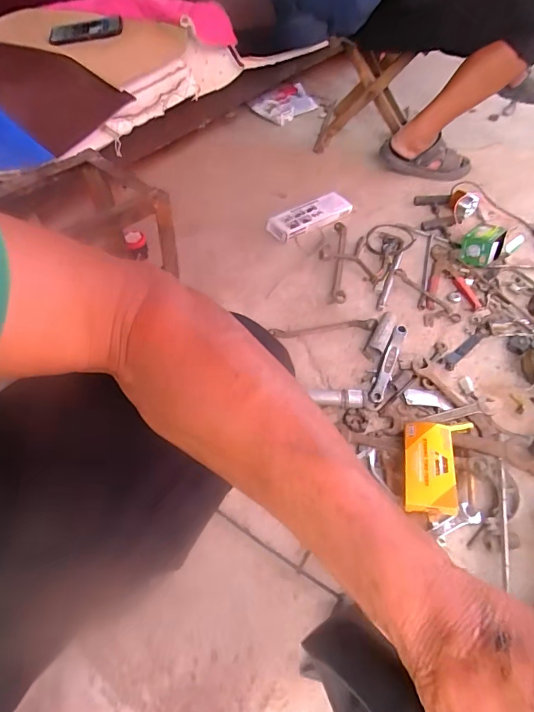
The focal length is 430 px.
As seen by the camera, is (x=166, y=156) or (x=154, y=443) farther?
(x=166, y=156)

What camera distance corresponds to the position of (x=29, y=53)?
0.927 metres

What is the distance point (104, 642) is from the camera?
1.785ft

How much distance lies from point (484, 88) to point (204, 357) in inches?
44.60

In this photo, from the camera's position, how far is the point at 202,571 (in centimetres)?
60.5

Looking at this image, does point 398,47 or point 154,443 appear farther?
point 398,47

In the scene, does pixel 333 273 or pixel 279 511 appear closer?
pixel 279 511

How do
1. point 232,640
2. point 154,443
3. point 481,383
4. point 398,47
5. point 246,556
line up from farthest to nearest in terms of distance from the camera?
point 398,47, point 481,383, point 246,556, point 232,640, point 154,443

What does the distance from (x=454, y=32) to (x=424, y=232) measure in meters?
0.437

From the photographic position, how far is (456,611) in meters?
0.178

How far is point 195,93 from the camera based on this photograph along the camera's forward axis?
1.032 metres

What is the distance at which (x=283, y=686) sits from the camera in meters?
0.524

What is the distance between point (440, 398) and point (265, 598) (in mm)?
451

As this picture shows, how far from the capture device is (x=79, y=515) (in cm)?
37.2

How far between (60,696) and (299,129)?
62.27 inches

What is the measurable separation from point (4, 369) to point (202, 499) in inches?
8.50

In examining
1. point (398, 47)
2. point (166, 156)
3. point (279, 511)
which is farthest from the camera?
point (166, 156)

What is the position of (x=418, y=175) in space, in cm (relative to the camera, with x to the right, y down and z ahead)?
(41.9, -50.2, 119.2)

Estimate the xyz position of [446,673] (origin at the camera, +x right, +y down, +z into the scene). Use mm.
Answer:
(69, 121, 164)

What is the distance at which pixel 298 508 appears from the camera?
218 mm

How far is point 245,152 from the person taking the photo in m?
1.315

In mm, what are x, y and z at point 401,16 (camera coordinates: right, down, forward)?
(302, -764, 968)

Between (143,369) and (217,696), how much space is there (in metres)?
0.484
